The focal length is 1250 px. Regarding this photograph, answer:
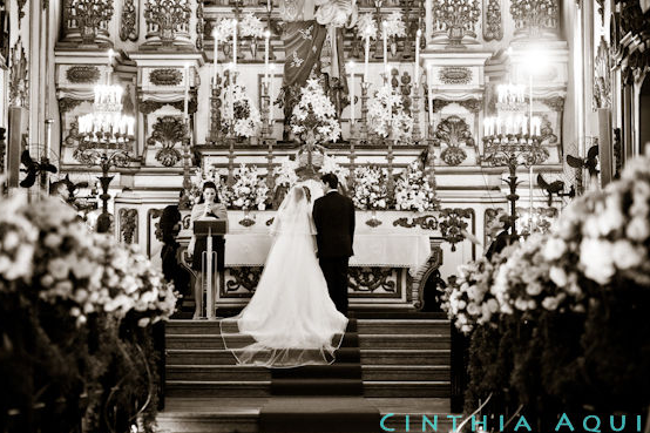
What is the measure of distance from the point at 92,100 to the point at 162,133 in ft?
3.93

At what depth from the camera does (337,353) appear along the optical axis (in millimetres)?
14157

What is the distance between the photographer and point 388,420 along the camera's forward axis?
12043mm

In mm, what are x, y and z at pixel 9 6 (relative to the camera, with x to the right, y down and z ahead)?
(-4042, -2694, 15908)

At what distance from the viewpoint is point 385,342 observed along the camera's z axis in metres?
14.5

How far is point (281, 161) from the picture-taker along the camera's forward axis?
18.8 metres

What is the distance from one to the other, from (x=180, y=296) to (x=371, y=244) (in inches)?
135

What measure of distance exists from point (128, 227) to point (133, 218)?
0.50 ft

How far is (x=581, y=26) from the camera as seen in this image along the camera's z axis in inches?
732

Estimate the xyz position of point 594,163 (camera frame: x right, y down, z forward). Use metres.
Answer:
(3.37, -0.66, 15.73)

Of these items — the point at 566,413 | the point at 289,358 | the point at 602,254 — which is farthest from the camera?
the point at 289,358

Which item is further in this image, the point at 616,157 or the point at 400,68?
the point at 400,68

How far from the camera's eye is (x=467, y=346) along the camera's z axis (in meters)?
12.6

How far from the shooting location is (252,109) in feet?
62.4

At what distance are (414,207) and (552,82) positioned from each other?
3.47 m

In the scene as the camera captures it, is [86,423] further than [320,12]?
No

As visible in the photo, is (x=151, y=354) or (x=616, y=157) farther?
(x=616, y=157)

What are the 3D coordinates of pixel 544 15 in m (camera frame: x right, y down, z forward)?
(3.44, -3.14, 19.59)

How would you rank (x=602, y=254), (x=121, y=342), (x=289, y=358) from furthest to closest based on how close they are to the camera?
(x=289, y=358)
(x=121, y=342)
(x=602, y=254)

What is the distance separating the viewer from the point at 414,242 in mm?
16776

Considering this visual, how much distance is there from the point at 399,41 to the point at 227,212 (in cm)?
530

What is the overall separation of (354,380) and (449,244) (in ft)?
19.2

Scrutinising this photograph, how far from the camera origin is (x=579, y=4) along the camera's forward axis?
18752 millimetres
